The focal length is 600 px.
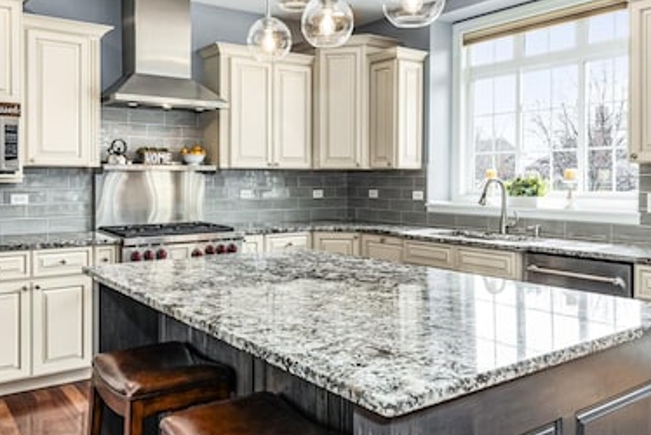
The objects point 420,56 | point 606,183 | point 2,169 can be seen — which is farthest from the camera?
point 420,56

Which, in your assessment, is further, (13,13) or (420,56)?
(420,56)

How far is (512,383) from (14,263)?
3.11 metres

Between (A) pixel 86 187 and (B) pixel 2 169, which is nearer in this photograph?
(B) pixel 2 169

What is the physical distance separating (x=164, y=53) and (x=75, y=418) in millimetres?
2561

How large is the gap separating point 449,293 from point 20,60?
10.1 feet

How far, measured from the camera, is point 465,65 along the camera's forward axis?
5.15 m

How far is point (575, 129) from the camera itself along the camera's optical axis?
174 inches

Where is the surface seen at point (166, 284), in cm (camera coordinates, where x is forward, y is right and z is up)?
(212, -57, -24)

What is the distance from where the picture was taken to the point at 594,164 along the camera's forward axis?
14.2 feet

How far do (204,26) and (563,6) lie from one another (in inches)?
109

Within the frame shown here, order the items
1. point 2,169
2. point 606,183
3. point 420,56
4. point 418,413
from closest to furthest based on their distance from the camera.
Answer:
point 418,413 < point 2,169 < point 606,183 < point 420,56

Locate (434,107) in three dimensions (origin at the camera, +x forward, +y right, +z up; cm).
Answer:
(511, 90, 93)

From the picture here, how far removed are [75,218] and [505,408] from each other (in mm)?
3681

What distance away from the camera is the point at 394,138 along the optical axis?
4947 millimetres

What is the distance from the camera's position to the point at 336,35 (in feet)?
7.78

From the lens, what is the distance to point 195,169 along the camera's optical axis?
4606 millimetres

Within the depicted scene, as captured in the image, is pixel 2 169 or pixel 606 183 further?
pixel 606 183

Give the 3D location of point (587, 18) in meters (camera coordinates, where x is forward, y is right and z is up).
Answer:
(4.26, 1.81, 1.39)

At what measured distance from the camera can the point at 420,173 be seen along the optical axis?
5.18 m

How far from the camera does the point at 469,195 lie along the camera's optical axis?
519 cm

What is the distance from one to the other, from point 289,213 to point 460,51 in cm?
204

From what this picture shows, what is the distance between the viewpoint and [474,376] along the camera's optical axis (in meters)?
1.25
